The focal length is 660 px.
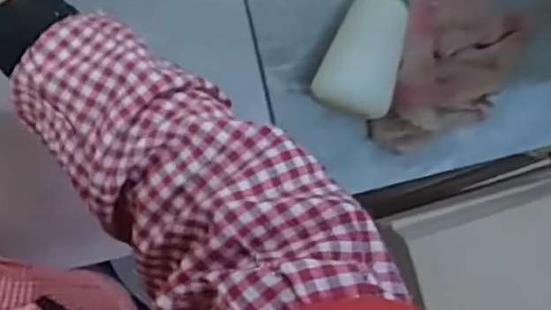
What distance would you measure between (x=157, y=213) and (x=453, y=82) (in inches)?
14.75

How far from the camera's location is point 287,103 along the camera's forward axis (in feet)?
1.960

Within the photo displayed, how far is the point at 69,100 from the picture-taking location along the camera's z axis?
348 millimetres

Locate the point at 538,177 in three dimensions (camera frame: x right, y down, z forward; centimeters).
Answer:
(24.4, 1.9, 67.3)

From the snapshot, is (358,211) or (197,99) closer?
(358,211)

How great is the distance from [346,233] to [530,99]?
0.410 m

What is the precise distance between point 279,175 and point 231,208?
30mm

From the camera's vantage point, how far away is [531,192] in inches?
25.03

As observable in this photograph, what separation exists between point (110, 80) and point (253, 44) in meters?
0.263

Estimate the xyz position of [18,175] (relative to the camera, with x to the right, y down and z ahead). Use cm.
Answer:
(-23.0, 2.0, 57.2)

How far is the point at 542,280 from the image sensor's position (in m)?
0.629

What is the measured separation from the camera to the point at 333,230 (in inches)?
11.96

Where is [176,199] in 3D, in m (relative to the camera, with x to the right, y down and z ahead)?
(-0.049, 0.022, 0.329)

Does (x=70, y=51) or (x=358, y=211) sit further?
(x=70, y=51)

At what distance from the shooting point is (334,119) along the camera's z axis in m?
0.610

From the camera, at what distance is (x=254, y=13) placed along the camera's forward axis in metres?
0.587

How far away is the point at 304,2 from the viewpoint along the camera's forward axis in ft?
1.949

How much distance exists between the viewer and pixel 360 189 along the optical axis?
0.603 meters

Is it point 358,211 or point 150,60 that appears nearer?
point 358,211

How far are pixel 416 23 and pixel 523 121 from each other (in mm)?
159

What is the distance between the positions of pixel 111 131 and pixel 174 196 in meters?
0.048
